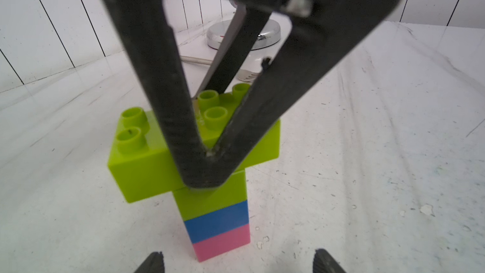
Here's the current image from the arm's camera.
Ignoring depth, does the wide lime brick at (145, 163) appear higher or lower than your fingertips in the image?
Higher
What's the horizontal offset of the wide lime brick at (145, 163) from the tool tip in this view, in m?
0.029 m to the left
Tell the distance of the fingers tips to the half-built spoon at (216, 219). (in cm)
Around 1.7 cm
